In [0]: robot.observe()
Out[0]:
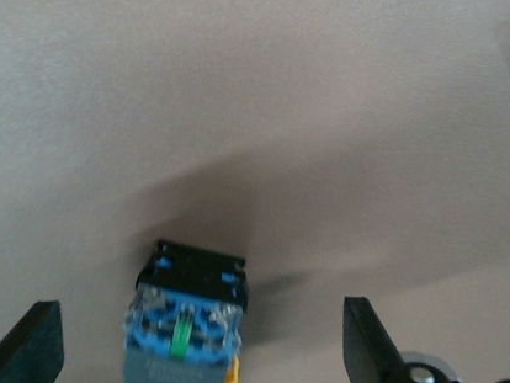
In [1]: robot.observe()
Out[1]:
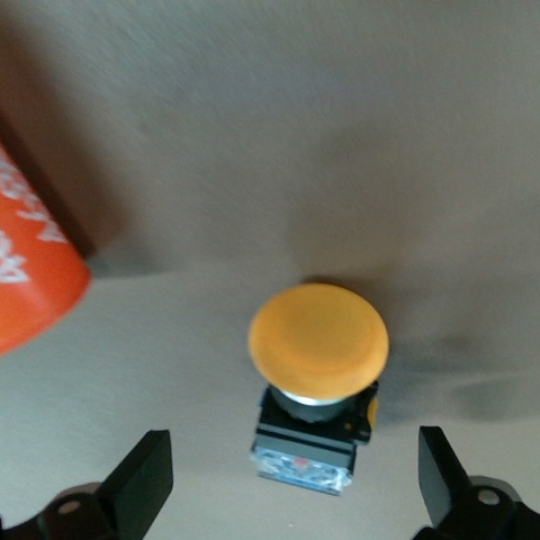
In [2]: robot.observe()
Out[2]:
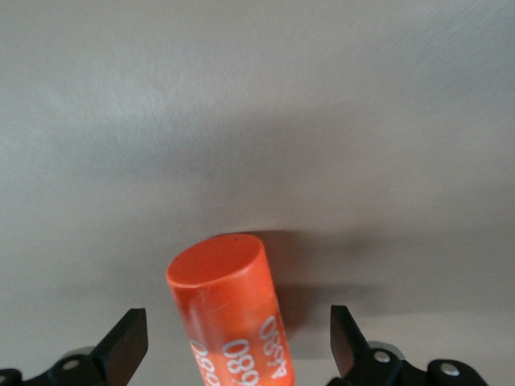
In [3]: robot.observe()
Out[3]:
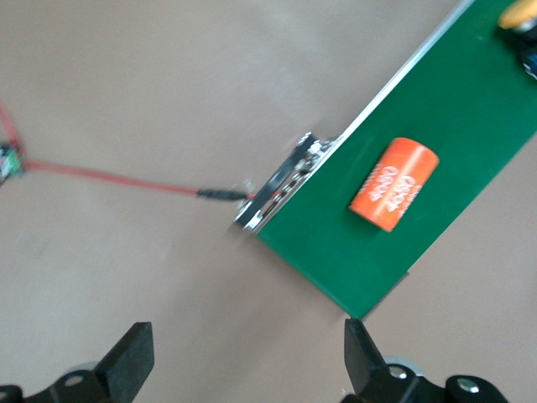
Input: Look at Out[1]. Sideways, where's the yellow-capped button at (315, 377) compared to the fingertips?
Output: 0.8 centimeters right
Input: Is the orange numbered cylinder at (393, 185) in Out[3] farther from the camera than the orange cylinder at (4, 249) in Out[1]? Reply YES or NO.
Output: YES
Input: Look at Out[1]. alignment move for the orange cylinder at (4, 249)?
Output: 7.3 centimeters left and 7.3 centimeters up
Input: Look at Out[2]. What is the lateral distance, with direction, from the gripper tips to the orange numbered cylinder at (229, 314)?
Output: 0.2 centimeters left
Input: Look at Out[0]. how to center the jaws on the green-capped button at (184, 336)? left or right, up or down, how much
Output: 0.6 centimeters left and 0.0 centimeters down
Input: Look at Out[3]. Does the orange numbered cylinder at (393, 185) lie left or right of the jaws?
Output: Right
